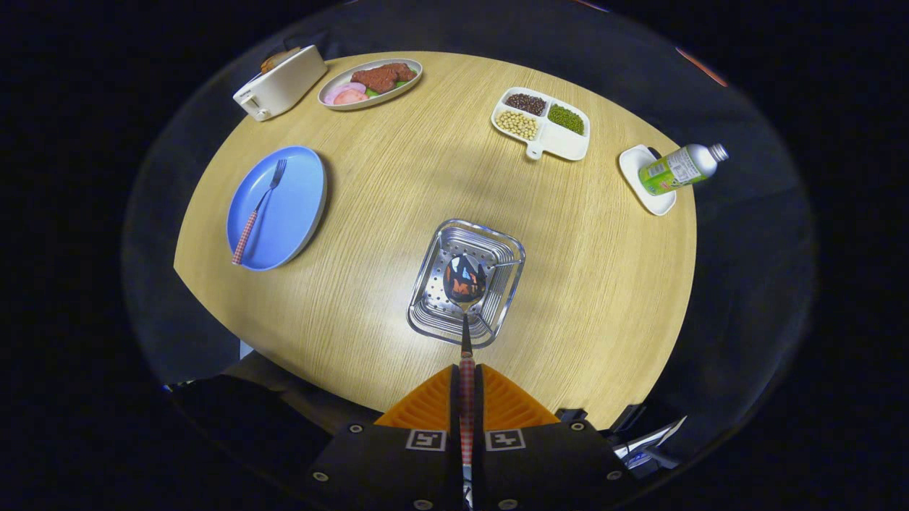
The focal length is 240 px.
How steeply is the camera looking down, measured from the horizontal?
84 degrees
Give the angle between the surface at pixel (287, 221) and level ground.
1 degree
